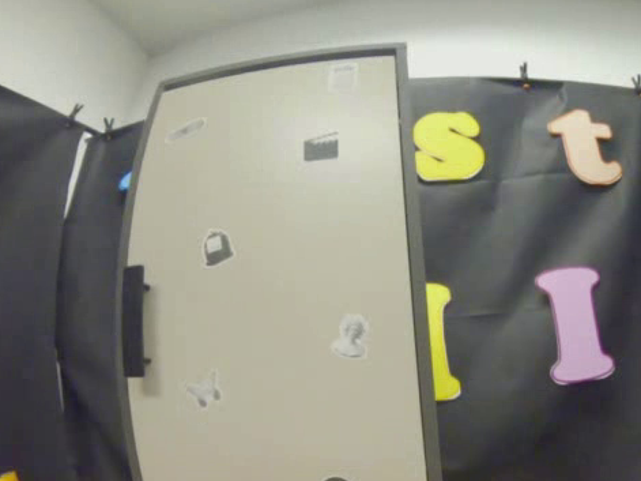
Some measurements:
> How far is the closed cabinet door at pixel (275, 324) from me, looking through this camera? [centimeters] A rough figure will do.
43 cm
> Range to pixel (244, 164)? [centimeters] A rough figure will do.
50 cm
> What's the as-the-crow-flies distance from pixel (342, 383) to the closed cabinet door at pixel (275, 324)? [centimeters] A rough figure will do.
10 cm
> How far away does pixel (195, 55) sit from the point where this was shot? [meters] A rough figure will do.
1.83 m
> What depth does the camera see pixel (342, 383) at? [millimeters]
404 mm
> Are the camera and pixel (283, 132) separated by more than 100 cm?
No
